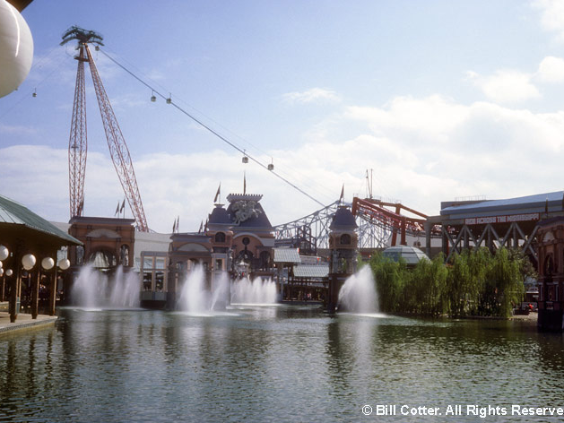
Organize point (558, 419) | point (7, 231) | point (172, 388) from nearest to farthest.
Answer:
point (558, 419)
point (172, 388)
point (7, 231)

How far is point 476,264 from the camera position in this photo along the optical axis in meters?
56.5

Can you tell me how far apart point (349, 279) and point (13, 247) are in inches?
1919

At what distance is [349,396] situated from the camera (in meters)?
15.5

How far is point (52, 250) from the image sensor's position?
37688 millimetres

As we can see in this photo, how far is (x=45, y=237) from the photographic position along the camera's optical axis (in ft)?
105

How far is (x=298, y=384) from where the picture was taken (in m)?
17.1

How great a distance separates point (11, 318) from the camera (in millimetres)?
29594

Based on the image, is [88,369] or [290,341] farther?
[290,341]

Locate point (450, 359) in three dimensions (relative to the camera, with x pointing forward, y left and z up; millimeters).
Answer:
(22977, -6065, -5341)

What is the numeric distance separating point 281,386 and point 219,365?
14.0 feet

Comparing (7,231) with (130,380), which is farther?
(7,231)

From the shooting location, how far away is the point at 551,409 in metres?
14.3

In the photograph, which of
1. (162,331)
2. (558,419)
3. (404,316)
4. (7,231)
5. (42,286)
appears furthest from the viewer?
(42,286)

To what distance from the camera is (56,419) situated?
1206 cm

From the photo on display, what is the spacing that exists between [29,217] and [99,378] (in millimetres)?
15282

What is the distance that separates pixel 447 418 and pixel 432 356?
36.3 ft

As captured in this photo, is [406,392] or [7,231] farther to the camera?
[7,231]

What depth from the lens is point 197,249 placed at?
7759cm

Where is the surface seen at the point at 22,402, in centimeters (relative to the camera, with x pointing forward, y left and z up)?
(1344, 552, -408)

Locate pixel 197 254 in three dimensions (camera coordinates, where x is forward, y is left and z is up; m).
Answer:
(77.28, 10.28, -5.30)

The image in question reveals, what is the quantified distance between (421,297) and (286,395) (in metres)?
47.0

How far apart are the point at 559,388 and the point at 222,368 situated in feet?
31.4
